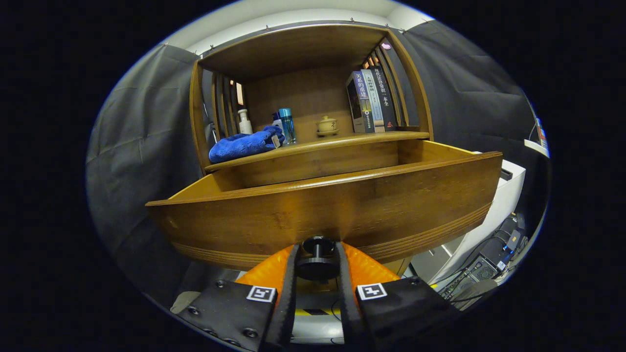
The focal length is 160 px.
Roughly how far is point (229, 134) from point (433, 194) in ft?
1.915

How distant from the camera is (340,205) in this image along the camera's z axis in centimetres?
13.1

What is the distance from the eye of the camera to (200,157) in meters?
0.330

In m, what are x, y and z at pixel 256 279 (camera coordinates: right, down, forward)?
(-0.039, 0.072, 0.080)

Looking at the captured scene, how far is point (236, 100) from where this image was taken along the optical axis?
0.514 m

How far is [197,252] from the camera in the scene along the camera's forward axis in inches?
6.52

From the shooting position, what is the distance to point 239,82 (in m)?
0.532

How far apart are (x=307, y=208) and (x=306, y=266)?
54 mm

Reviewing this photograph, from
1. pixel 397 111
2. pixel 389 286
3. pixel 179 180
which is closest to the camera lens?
pixel 389 286

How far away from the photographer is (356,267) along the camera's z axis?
0.097 meters

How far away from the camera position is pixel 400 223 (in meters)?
0.141

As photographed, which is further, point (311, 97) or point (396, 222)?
point (311, 97)

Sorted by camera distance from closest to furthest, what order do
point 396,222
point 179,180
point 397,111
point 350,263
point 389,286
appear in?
1. point 389,286
2. point 350,263
3. point 396,222
4. point 397,111
5. point 179,180

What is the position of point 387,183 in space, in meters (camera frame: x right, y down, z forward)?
(0.058, 0.001, 0.124)

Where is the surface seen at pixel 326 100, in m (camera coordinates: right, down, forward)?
(0.041, -0.410, 0.615)

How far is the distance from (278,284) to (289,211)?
0.071 meters

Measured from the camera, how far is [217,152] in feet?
1.162

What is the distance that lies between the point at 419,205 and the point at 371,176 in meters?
0.067

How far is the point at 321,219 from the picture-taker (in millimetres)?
136

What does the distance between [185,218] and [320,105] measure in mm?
673

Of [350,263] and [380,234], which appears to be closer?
[350,263]

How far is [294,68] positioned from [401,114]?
514 millimetres

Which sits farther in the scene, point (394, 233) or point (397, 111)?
point (397, 111)
